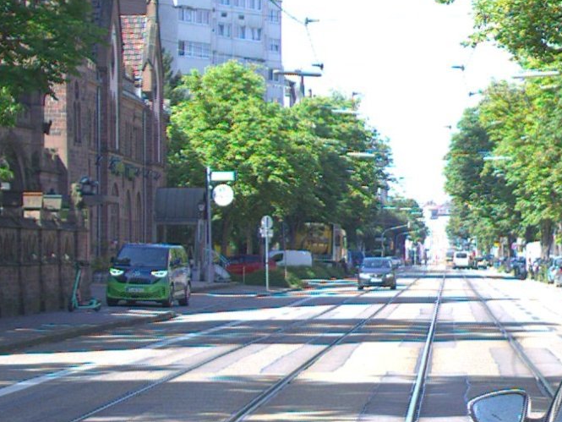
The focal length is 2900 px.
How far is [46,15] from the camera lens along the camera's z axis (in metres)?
57.7

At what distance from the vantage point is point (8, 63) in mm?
59924

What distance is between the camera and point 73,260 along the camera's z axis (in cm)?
7236

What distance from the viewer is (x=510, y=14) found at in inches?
2396
